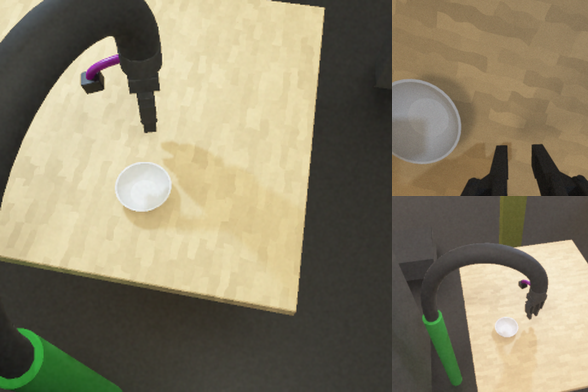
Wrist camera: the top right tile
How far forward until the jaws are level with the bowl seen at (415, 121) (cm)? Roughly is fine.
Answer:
Something like 6 centimetres.
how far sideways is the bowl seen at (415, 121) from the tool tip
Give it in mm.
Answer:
Should be 133 millimetres to the left.
